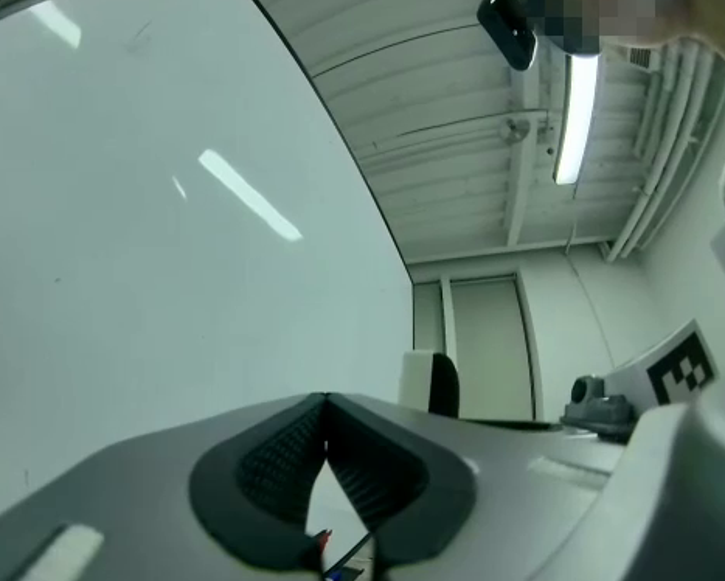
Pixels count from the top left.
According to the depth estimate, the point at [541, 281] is 1.96 metres from the camera.
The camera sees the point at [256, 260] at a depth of 0.22 metres.
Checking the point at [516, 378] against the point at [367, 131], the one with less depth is the point at [367, 131].
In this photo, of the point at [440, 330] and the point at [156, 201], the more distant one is the point at [440, 330].
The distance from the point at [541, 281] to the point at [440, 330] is 1.05 metres.
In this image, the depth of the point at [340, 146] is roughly 0.44 metres.
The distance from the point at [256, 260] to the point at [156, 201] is 0.11 metres.
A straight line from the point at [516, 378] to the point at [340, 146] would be 2.18 metres long.
